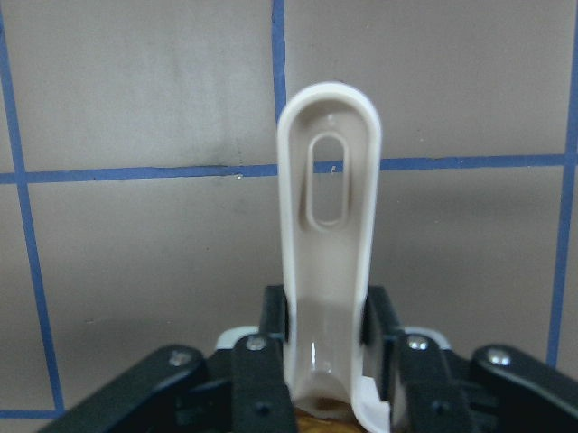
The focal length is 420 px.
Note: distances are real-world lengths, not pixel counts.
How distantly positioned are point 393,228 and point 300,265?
0.22 meters

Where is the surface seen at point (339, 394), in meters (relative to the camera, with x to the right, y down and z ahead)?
(0.018, 0.071, 0.165)

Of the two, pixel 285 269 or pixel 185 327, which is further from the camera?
pixel 185 327

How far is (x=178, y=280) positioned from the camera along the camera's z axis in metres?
0.37

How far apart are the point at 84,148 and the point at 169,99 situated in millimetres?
86

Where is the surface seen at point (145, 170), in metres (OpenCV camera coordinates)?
(-0.126, -0.039, 0.359)

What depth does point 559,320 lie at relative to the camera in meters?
0.36

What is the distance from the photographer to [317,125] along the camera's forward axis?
0.14m

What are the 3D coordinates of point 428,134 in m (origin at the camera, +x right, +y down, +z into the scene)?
(0.111, -0.066, 0.342)

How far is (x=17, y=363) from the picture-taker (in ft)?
1.30

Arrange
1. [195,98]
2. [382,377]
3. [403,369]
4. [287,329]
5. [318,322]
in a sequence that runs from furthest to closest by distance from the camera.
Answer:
[195,98] > [318,322] > [287,329] > [382,377] > [403,369]

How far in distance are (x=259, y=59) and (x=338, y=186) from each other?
0.12 metres

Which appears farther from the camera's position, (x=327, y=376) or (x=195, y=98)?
(x=195, y=98)

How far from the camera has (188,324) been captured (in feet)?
1.25

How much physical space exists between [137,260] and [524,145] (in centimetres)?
34.3

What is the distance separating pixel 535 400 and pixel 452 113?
0.29 metres

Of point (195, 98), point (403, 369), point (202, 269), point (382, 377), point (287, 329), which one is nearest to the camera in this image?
point (403, 369)

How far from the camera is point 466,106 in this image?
1.107 ft

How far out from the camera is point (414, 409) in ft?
0.26

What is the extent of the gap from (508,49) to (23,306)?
47.7cm

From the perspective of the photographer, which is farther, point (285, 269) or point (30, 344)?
point (30, 344)

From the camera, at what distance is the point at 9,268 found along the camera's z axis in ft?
1.25

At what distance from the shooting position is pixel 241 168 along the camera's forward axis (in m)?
0.35
